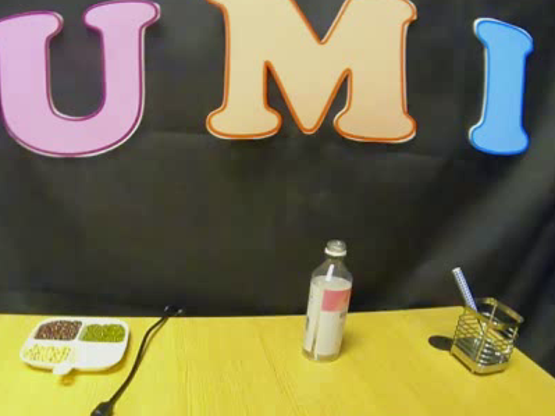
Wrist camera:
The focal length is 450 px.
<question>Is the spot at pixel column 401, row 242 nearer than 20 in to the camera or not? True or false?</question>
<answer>False</answer>
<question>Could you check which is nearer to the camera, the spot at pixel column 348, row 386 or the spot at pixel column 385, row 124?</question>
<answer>The spot at pixel column 348, row 386</answer>
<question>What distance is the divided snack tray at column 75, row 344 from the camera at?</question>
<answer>22.1 in</answer>
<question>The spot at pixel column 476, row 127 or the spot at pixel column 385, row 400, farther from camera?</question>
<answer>The spot at pixel column 476, row 127</answer>
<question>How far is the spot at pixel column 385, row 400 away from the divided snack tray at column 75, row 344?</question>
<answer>17.4 in</answer>
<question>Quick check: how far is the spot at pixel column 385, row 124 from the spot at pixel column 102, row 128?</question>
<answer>17.7 in</answer>
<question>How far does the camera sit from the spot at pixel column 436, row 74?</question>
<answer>27.6 in</answer>
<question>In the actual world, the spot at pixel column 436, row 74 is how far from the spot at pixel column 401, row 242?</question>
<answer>13.3 in</answer>
